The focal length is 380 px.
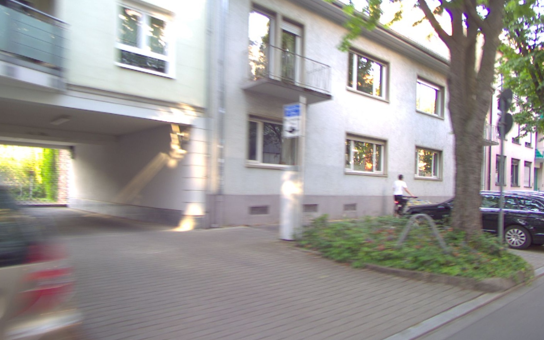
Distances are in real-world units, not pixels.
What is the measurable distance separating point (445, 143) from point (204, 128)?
15122 millimetres

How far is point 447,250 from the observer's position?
22.1 ft

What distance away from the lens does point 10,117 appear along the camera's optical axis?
1025 centimetres

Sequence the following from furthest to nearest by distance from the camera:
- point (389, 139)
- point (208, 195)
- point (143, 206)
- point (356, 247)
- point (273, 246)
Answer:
point (389, 139), point (143, 206), point (208, 195), point (273, 246), point (356, 247)

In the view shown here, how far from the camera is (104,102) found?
8.36 meters

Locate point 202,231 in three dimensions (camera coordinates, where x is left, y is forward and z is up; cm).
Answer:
(172, 928, -147)

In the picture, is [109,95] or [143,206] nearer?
[109,95]

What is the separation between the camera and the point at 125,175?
43.2ft

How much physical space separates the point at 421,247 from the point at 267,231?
4.17m

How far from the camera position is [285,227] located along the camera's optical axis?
29.2ft

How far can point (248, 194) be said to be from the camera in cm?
1129

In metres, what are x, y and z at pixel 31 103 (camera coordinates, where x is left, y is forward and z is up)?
(5.03, 7.68, 1.35)

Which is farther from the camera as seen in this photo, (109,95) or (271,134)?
(271,134)

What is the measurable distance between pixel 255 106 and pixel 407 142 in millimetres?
9318

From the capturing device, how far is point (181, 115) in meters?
9.74

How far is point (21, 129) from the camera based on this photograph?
1157cm

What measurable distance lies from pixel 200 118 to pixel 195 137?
0.50 meters

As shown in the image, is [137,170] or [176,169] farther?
[137,170]

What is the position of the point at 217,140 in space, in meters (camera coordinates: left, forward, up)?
(1.51, 10.57, 0.78)

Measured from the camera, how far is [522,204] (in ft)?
35.6

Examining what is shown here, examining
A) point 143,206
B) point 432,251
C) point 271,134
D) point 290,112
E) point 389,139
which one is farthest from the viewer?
point 389,139

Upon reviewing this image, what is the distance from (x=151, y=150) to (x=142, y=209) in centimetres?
187

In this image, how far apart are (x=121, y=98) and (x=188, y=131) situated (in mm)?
2106
